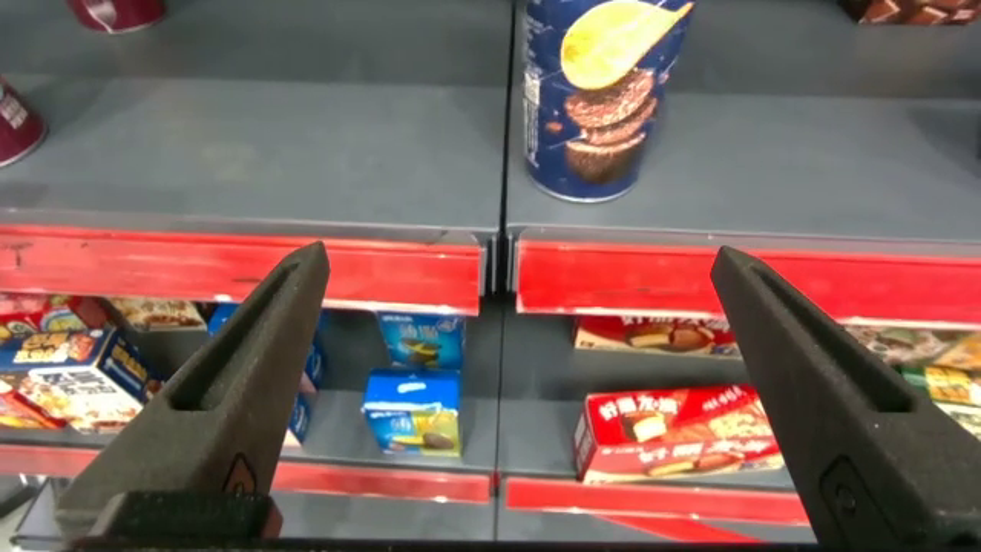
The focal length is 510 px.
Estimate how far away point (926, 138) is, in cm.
31.3
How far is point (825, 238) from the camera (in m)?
0.264
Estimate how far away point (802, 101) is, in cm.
33.8
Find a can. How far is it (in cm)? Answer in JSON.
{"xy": [601, 43], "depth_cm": 21.5}
